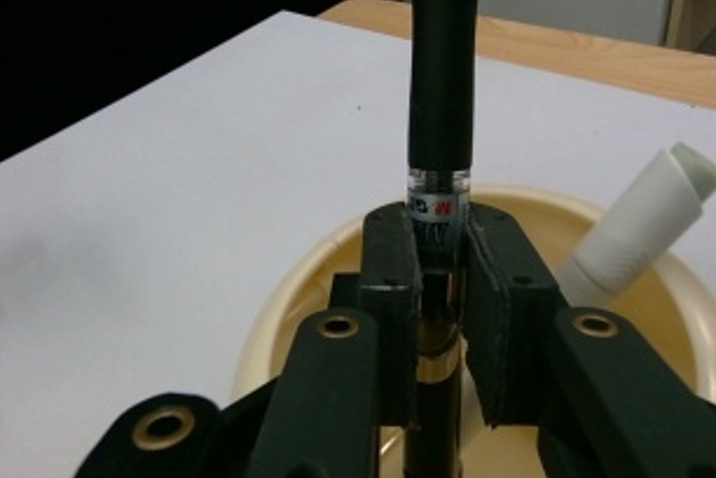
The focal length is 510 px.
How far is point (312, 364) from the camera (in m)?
0.063
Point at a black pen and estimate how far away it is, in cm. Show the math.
Position in the image: (441, 83)
Edge pixels: (411, 212), (467, 213)
Apparent span = √((467 − 411)² + (213 − 212)²) = 56 px
Actual span ≈ 1.0 cm
Distance from the camera = focal length × actual span / apparent span = 510 × 1.0 / 56 = 9.1 cm
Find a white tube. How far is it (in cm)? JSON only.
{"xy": [642, 223], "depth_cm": 8.8}
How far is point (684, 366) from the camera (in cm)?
8.6
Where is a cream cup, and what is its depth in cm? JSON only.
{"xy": [642, 272], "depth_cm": 9.2}
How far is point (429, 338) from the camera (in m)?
0.095
